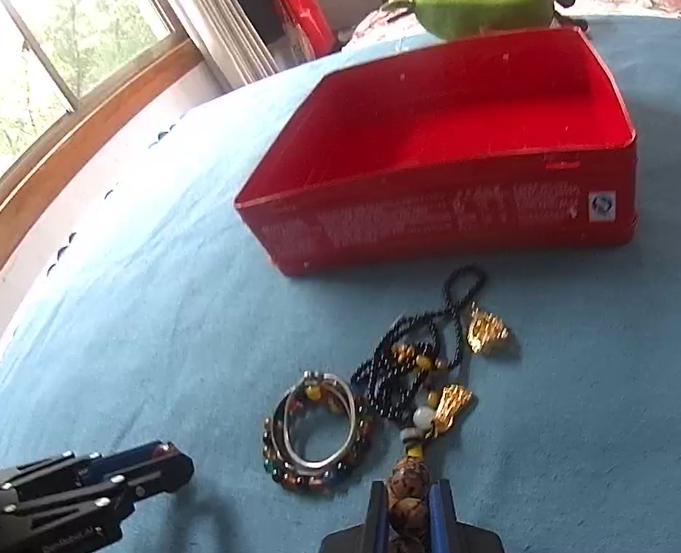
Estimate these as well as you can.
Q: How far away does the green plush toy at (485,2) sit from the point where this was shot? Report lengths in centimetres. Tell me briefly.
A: Close to 47.5cm.
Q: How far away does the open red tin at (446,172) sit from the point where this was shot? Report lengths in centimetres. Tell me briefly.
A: Close to 23.0cm.
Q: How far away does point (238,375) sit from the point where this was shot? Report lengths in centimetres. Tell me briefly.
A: Close to 27.9cm.
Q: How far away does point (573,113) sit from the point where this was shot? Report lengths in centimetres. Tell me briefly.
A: Close to 33.9cm.
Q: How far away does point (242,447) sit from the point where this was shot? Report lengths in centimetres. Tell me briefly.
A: Close to 24.0cm.
